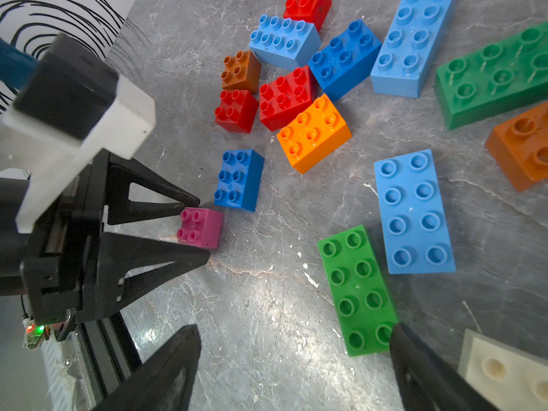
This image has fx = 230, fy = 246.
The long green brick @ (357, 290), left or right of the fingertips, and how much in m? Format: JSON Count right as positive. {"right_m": 0.036}
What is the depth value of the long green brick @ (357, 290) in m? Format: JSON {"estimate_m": 0.134}
